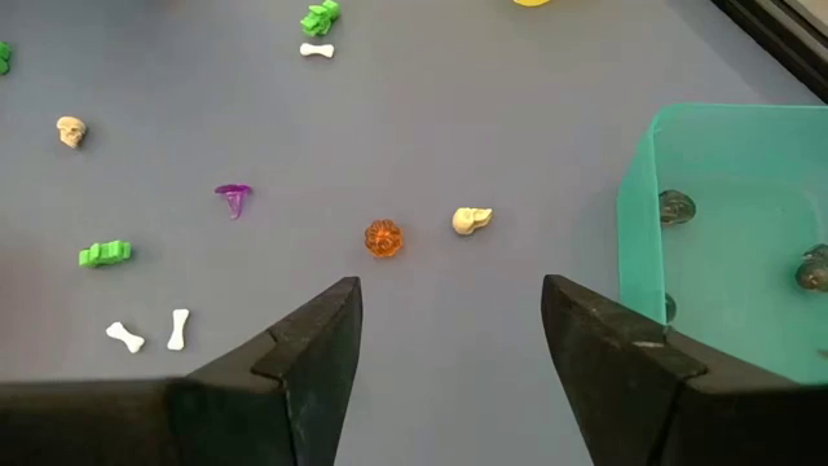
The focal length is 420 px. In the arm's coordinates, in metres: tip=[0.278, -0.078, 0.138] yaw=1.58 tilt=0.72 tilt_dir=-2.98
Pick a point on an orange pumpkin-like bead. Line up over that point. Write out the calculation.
Orange pumpkin-like bead: pixel (383, 233)
Spot straight below the gripper: (464, 348)
Offset right in the picture ~ -0.045 m
Offset up in the picture ~ 0.067 m
Picture right, in the arm's axes = (cos(yaw), sin(yaw)) = (cos(1.58), sin(1.58)) = (-0.009, 1.000)
Picture up, in the arm's axes = (-sin(yaw), cos(yaw)) = (-1.000, -0.009)
Move = offset right * picture right + offset up * picture up = -0.045 * (-0.009, 1.000) + 0.067 * (-1.000, -0.009) = (-0.067, -0.046) m
New position = tip + move = (0.278, -0.078) + (-0.067, -0.046) = (0.211, -0.124) m
Length of the move = sqrt((-0.067)**2 + (-0.046)**2) = 0.081 m
Lined up to begin with (within 0.02 m)? 0.081 >= 0.02, so no
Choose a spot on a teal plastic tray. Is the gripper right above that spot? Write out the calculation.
Teal plastic tray: pixel (738, 154)
Spot straight below the gripper: (464, 348)
Offset right in the picture ~ 0.155 m
Offset up in the picture ~ 0.099 m
Picture right, in the arm's axes = (cos(yaw), sin(yaw)) = (cos(1.58), sin(1.58)) = (-0.009, 1.000)
Picture up, in the arm's axes = (-sin(yaw), cos(yaw)) = (-1.000, -0.009)
Move = offset right * picture right + offset up * picture up = 0.155 * (-0.009, 1.000) + 0.099 * (-1.000, -0.009) = (-0.100, 0.154) m
New position = tip + move = (0.278, -0.078) + (-0.100, 0.154) = (0.178, 0.076) m
Length of the move = sqrt((-0.100)**2 + 0.154**2) = 0.184 m
Lined up (within 0.02 m)? 0.184 >= 0.02, so no
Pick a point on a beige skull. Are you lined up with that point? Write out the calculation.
Beige skull: pixel (470, 219)
Spot straight below the gripper: (464, 348)
Offset right in the picture ~ 0.007 m
Offset up in the picture ~ 0.073 m
Picture right, in the arm's axes = (cos(yaw), sin(yaw)) = (cos(1.58), sin(1.58)) = (-0.009, 1.000)
Picture up, in the arm's axes = (-sin(yaw), cos(yaw)) = (-1.000, -0.009)
Move = offset right * picture right + offset up * picture up = 0.007 * (-0.009, 1.000) + 0.073 * (-1.000, -0.009) = (-0.073, 0.006) m
New position = tip + move = (0.278, -0.078) + (-0.073, 0.006) = (0.205, -0.072) m
Length of the move = sqrt((-0.073)**2 + 0.006**2) = 0.073 m
Lined up (within 0.02 m)? 0.073 >= 0.02, so no
